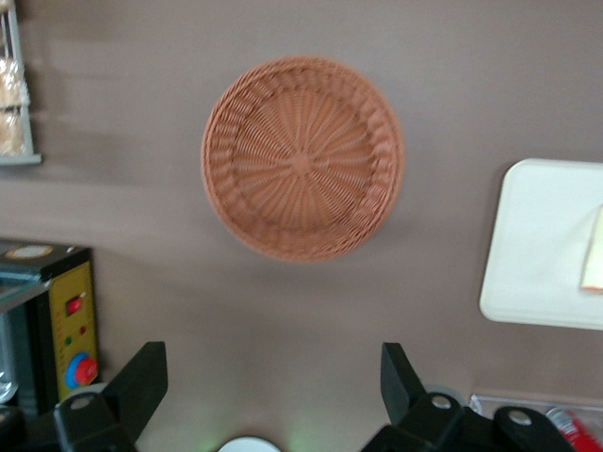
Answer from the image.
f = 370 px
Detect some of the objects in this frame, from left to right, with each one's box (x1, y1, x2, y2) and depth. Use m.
1. black and yellow machine: [0, 239, 98, 417], 0.555 m
2. white round object: [61, 382, 107, 401], 0.679 m
3. round wicker basket: [202, 56, 404, 262], 0.567 m
4. white cutting board: [480, 159, 603, 330], 0.573 m

